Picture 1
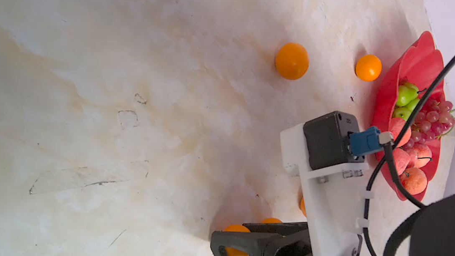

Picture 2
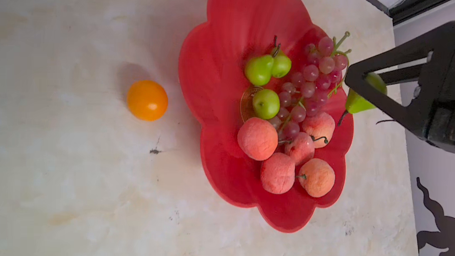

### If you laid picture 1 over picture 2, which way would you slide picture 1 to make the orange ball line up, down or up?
down

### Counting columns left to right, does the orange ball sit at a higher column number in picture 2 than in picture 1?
no

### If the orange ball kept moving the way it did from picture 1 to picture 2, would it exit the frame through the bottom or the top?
the bottom

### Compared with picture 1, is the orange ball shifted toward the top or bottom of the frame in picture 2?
bottom

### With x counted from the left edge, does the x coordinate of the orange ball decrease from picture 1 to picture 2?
yes

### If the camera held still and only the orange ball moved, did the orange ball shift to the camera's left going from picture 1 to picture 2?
yes

